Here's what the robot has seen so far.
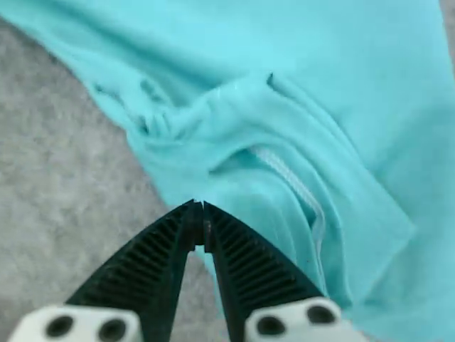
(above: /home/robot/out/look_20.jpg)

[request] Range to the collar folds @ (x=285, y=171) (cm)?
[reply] 14.7
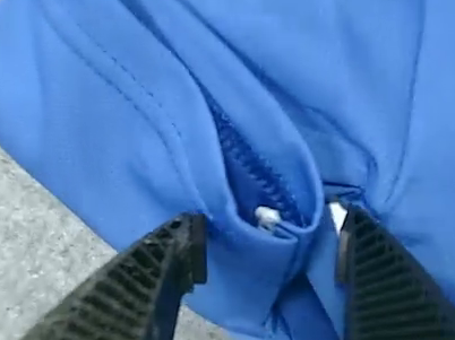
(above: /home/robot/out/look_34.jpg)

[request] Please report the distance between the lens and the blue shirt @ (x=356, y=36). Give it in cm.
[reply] 14.0
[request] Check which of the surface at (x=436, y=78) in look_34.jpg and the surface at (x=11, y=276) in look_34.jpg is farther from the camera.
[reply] surface at (x=11, y=276) in look_34.jpg
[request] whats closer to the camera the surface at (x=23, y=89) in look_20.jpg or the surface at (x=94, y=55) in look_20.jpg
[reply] surface at (x=94, y=55) in look_20.jpg
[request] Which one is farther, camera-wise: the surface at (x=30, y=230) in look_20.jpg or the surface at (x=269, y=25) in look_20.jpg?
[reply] surface at (x=30, y=230) in look_20.jpg
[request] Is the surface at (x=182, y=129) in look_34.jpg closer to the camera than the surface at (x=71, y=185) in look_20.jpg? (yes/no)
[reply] Yes.
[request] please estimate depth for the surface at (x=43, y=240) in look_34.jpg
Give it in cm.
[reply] 17.1
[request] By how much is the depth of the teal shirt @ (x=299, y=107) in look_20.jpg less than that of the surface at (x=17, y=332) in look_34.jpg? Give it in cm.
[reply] 4.0
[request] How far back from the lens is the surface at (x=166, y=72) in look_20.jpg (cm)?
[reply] 13.9
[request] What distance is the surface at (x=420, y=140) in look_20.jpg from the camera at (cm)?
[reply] 13.8
